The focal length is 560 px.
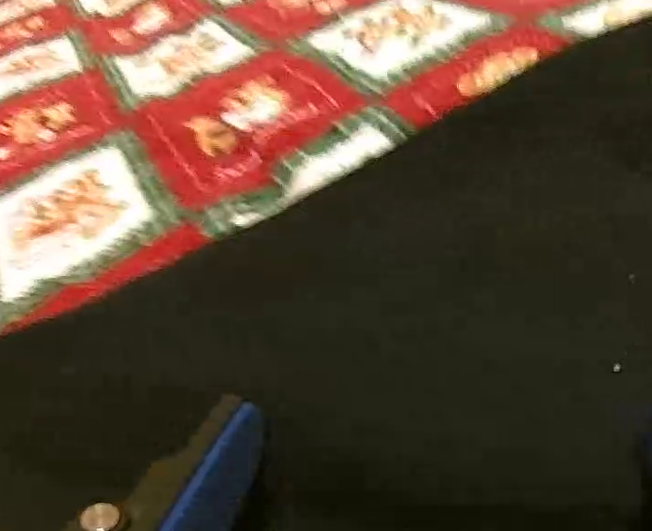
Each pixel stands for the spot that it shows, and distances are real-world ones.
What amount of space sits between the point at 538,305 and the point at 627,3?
0.209 m

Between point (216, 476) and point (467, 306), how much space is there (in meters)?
0.083

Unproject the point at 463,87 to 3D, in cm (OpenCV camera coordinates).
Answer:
(5.5, -7.4, 21.5)

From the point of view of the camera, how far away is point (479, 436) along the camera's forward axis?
120mm

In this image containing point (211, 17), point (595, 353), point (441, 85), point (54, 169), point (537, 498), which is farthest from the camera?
point (211, 17)

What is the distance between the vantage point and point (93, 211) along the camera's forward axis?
0.733 feet

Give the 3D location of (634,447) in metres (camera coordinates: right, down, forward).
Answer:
(0.070, 0.044, 0.111)

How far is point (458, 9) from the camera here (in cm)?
26.9

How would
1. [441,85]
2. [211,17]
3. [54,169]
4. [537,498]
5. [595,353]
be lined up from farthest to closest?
[211,17] → [54,169] → [441,85] → [595,353] → [537,498]

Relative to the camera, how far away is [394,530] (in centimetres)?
11.3

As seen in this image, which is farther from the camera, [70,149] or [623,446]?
[70,149]

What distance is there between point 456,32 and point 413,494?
8.61 inches

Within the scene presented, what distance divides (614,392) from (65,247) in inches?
7.98

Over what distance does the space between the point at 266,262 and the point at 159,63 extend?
0.204 m

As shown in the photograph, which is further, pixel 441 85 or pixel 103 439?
pixel 441 85

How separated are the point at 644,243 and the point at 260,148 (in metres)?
0.154

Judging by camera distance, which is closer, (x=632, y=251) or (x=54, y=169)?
(x=632, y=251)

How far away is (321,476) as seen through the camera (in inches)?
4.78

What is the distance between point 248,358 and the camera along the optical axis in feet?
0.475

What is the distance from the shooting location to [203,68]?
0.295m

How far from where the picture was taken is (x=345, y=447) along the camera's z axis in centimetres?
12.3

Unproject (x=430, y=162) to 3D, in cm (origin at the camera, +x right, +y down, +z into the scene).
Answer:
(3.5, -3.5, 18.4)

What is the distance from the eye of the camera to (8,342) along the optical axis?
15.8cm
